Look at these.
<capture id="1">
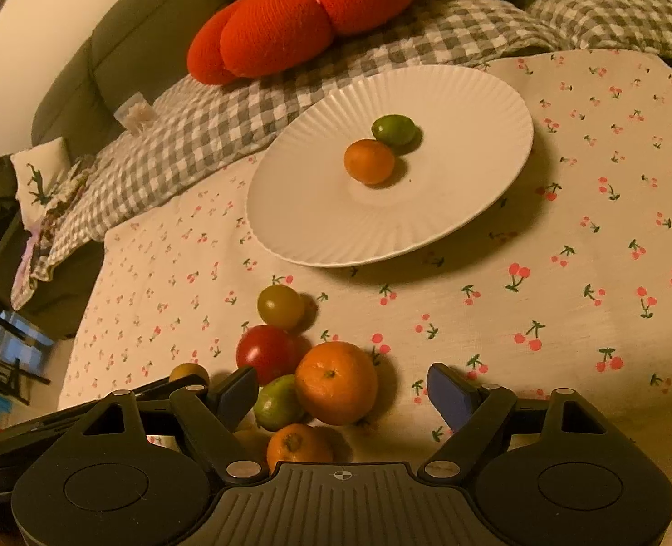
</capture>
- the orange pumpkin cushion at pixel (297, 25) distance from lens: 27.6cm
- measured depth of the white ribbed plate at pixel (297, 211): 24.6cm
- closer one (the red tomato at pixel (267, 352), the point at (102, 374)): The red tomato at pixel (267, 352)
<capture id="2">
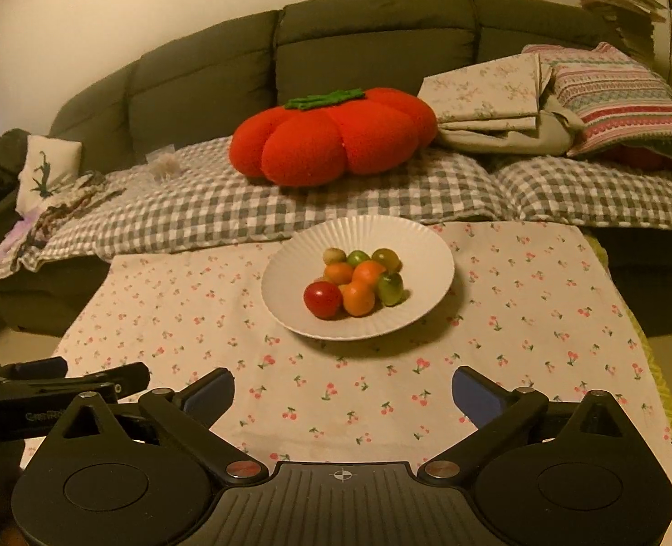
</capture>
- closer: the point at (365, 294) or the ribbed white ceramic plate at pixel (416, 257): The point at (365, 294)
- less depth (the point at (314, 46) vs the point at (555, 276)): The point at (555, 276)
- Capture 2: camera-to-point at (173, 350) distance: 36.8cm
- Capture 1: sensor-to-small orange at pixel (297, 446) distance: 14.6cm
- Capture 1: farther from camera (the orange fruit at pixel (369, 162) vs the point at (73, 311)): The point at (73, 311)
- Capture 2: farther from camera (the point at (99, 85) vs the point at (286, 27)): The point at (99, 85)
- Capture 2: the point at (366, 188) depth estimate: 50.4cm
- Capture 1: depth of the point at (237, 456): 6.0cm
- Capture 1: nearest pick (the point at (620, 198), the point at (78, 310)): The point at (620, 198)
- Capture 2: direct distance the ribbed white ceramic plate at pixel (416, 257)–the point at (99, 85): 144.5cm
